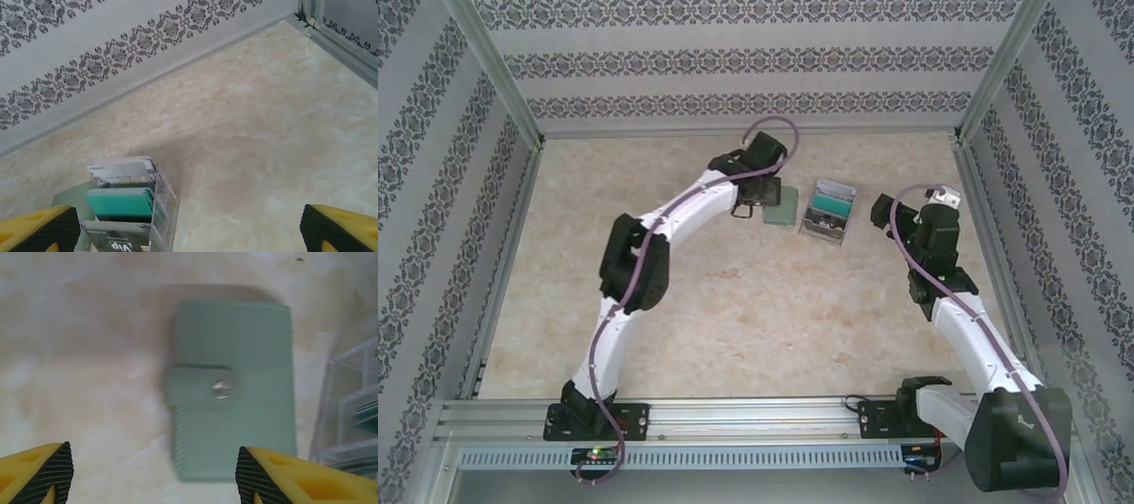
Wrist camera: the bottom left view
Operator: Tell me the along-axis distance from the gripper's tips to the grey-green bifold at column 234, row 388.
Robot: 2.8 in or so.
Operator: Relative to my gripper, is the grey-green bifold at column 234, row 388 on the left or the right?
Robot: For the grey-green bifold at column 234, row 388, it's right.
